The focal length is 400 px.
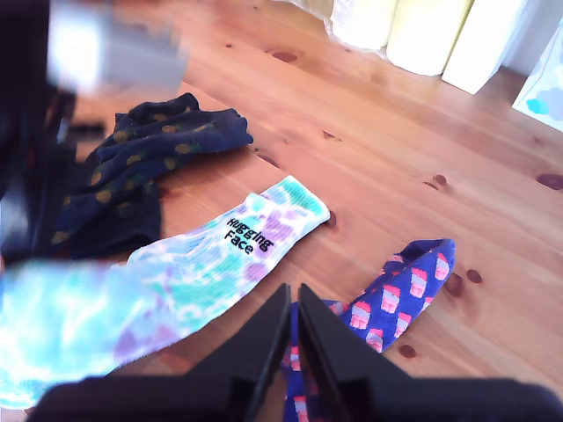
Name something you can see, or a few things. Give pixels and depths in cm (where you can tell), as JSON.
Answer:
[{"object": "spotted purple sock", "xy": [396, 294], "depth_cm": 32.4}, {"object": "tie-dye sock", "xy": [237, 255]}]

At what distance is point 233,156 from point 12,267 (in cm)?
28.1

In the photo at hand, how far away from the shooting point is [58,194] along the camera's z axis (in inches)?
8.71

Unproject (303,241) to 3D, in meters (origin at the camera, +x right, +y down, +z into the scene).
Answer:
(0.016, 0.029, 0.402)

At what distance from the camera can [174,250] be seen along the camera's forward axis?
0.366 meters

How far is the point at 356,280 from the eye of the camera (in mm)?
376

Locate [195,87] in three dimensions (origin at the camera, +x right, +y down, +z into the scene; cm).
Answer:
(-12.8, -17.5, 55.5)

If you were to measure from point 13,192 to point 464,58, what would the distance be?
56.7 centimetres

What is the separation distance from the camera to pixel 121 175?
15.92 inches

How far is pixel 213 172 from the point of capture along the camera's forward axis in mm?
454

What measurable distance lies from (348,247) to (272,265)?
8.5 centimetres

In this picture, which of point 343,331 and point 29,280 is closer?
point 343,331

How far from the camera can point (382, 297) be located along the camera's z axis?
0.321 meters

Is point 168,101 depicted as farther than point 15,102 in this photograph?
Yes

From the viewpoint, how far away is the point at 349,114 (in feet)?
1.764

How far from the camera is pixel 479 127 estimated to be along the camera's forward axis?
536mm

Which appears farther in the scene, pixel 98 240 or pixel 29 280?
pixel 98 240

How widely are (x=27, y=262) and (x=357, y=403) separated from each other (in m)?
0.228
